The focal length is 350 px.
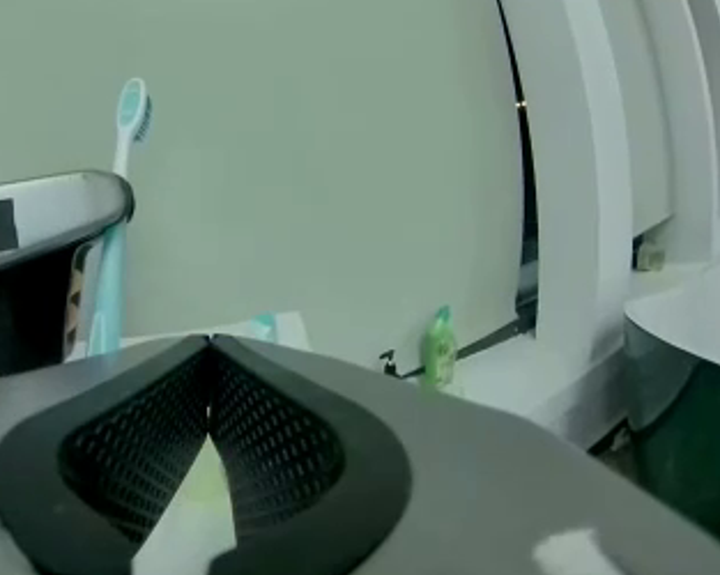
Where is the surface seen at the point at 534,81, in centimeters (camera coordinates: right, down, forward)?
(52.1, -51.0, 87.9)

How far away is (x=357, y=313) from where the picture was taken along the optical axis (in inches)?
33.99

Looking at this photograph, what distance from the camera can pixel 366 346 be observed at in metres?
0.908

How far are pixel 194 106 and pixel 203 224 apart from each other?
237 mm

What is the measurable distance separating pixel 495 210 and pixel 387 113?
43.4cm

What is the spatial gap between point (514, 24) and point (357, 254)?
0.784m

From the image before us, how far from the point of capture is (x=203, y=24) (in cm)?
49.9

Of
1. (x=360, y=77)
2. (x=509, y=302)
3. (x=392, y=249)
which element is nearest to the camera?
(x=360, y=77)

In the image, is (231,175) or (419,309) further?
(419,309)

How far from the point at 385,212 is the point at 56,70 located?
777 millimetres

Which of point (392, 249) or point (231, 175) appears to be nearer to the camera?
point (231, 175)

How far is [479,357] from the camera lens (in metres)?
1.115

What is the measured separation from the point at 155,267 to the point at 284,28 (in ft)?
1.875

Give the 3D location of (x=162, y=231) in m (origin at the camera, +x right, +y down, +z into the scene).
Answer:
(-0.369, -0.093, 0.586)

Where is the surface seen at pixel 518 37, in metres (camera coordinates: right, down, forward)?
(0.502, -0.637, 0.851)

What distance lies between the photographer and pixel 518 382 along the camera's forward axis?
3.281 feet

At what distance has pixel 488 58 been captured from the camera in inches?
33.92

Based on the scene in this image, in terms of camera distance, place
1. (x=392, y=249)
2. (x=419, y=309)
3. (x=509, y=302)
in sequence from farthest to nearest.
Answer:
(x=509, y=302), (x=419, y=309), (x=392, y=249)

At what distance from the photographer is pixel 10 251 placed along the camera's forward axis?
0.289 feet

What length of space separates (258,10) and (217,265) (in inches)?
21.57

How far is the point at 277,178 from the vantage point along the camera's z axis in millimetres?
668

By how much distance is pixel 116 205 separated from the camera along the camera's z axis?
11.8cm
